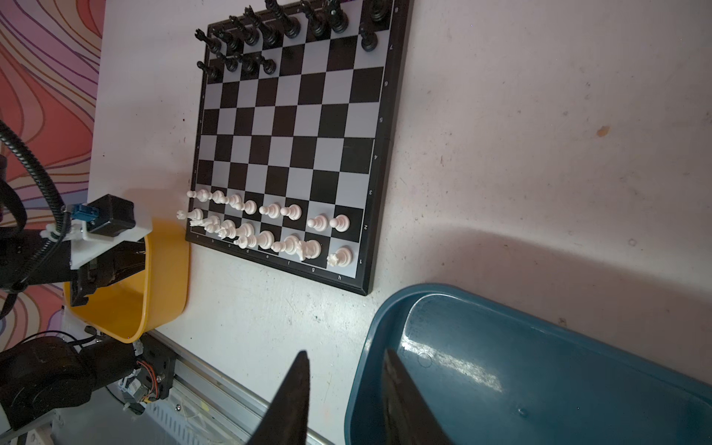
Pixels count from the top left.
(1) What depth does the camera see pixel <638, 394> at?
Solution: It's 0.170 m away.
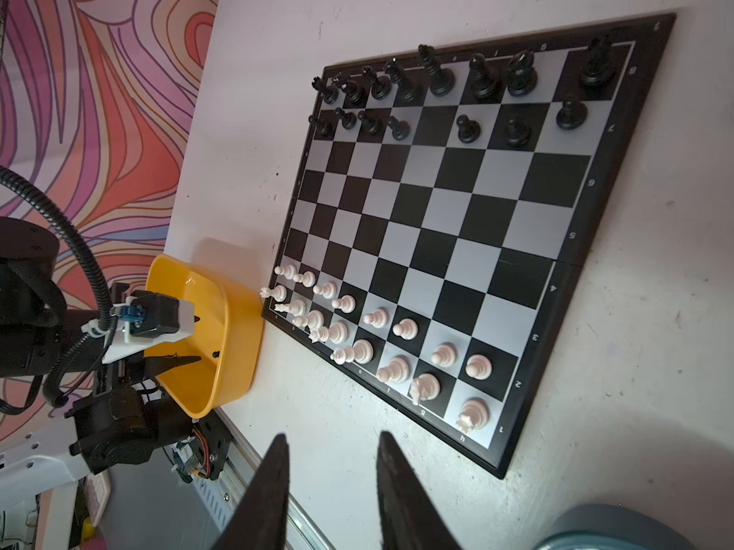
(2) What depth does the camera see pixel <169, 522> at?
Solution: It's 0.472 m away.
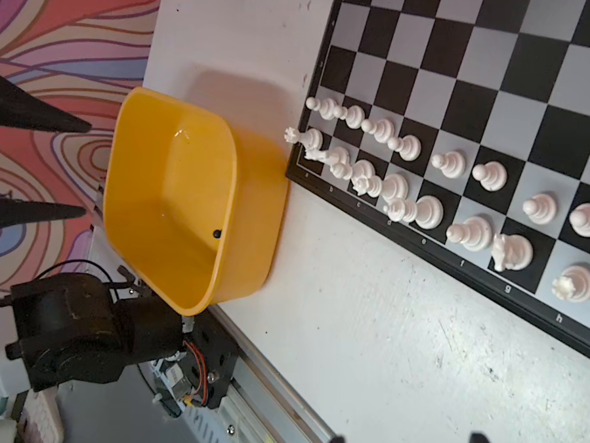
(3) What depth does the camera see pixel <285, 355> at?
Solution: It's 0.412 m away.
